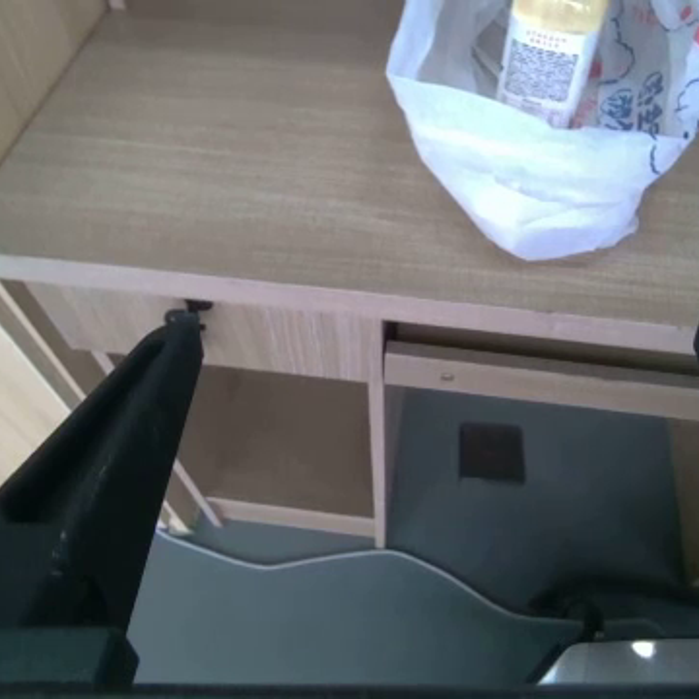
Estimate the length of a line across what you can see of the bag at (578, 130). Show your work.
Real span ≈ 19.0 cm
Opposite edges: (410, 130), (698, 130)
Span in pixels = 698 - 410 = 288 px
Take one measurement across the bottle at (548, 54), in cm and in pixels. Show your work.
Real span ≈ 5.5 cm
Opposite edges: (506, 44), (588, 65)
Span in pixels = √((588 - 506)² + (65 - 44)²) = 85 px
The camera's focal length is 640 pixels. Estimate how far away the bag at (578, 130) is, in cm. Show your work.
Distance from the camera = focal length × real span / span in pixels = 640 × 19.0 / 288 = 42.2 cm
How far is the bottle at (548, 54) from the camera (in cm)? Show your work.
Distance from the camera = focal length × real span / span in pixels = 640 × 5.5 / 85 = 41.4 cm
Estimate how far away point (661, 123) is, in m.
0.468
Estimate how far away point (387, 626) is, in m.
0.958
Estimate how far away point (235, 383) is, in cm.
100.5
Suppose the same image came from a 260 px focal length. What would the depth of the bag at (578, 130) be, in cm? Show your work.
Distance from the camera = focal length × real span / span in pixels = 260 × 19.0 / 288 = 17.2 cm
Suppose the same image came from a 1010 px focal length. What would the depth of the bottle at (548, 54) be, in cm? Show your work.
Distance from the camera = focal length × real span / span in pixels = 1010 × 5.5 / 85 = 65.4 cm
